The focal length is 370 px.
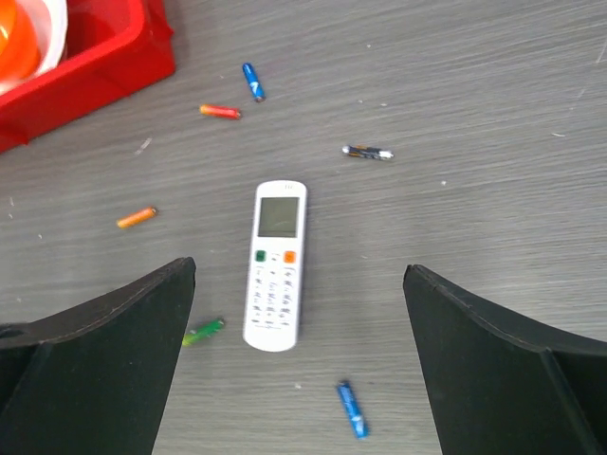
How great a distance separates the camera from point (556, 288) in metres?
0.276

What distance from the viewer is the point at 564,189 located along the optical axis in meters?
0.287

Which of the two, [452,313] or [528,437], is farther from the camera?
[452,313]

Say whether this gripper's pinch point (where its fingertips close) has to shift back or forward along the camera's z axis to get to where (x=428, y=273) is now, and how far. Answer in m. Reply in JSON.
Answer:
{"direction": "back", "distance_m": 0.021}

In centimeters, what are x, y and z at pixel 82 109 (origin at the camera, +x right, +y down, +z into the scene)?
(-24.8, -13.1, 40.9)

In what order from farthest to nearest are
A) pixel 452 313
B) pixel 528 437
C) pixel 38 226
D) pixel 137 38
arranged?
1. pixel 38 226
2. pixel 137 38
3. pixel 452 313
4. pixel 528 437

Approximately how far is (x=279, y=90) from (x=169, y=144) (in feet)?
0.424

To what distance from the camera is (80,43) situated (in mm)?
446

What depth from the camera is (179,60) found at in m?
0.407

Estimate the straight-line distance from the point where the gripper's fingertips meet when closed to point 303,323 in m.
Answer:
0.183

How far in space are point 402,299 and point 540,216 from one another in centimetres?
12.5

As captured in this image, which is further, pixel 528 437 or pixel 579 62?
pixel 579 62

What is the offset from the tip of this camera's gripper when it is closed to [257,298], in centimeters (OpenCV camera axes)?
(-3.7, 4.1, 16.2)

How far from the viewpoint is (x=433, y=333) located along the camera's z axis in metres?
0.117

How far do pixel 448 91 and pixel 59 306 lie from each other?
1.447 ft

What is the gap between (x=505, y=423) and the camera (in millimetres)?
77

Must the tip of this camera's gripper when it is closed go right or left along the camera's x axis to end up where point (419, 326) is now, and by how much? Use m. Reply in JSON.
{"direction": "right", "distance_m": 0.043}

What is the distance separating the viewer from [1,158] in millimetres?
449

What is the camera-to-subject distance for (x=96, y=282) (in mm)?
383

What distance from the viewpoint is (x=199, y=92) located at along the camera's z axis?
39.2cm

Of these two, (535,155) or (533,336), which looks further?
(535,155)

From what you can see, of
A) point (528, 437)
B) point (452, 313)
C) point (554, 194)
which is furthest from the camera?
point (554, 194)

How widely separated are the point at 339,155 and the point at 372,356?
17.6 centimetres

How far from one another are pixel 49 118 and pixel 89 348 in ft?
1.405

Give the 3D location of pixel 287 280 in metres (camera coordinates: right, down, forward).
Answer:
(-0.014, 0.044, 0.307)

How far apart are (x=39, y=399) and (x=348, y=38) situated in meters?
0.374

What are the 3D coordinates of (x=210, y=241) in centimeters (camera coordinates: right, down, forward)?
(-9.1, 1.4, 35.8)
